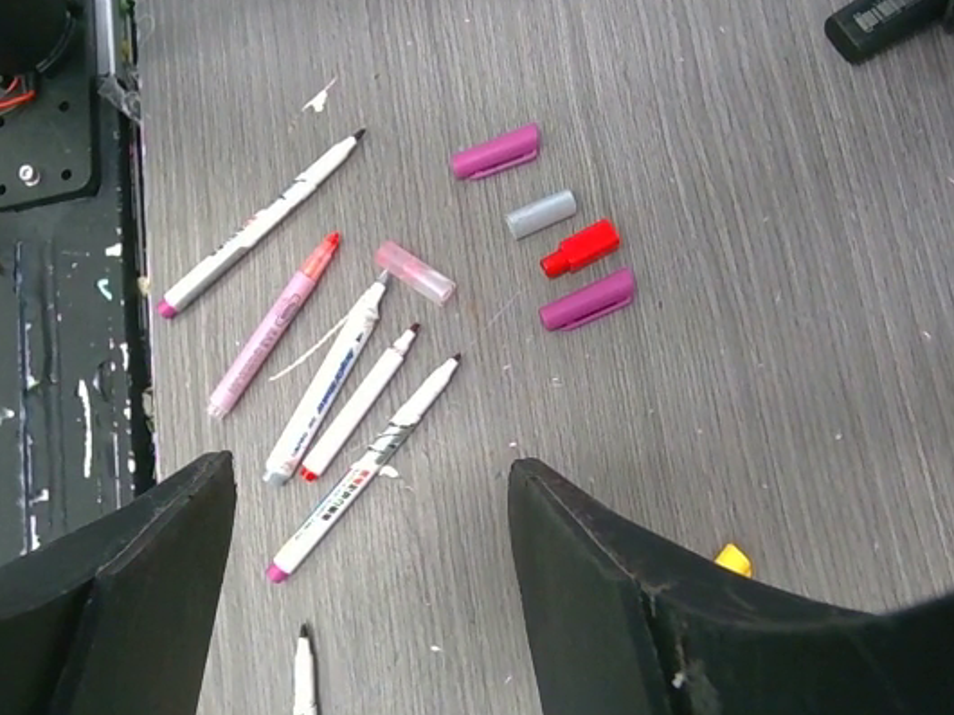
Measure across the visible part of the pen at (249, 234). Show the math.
Physical span ≈ 13.4 cm
Endpoints: (160, 313), (363, 135)
Span in pixels = √((363 − 160)² + (313 − 135)²) = 270 px
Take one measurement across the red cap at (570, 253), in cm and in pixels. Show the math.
Physical span ≈ 3.5 cm
Endpoints: (542, 268), (616, 231)
Span in pixels = √((616 − 542)² + (268 − 231)²) = 83 px
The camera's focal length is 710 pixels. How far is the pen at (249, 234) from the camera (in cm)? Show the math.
Depth = focal length × physical span ÷ span in pixels = 710 × 13.4 ÷ 270 = 35.2 cm
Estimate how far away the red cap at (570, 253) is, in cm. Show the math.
Depth = focal length × physical span ÷ span in pixels = 710 × 3.5 ÷ 83 = 29.9 cm
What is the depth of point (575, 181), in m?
0.324
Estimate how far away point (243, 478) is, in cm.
33.7
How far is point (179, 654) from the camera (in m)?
0.110
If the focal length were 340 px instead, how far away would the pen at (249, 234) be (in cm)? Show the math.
Depth = focal length × physical span ÷ span in pixels = 340 × 13.4 ÷ 270 = 16.9 cm
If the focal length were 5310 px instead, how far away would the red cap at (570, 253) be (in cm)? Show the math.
Depth = focal length × physical span ÷ span in pixels = 5310 × 3.5 ÷ 83 = 223.9 cm
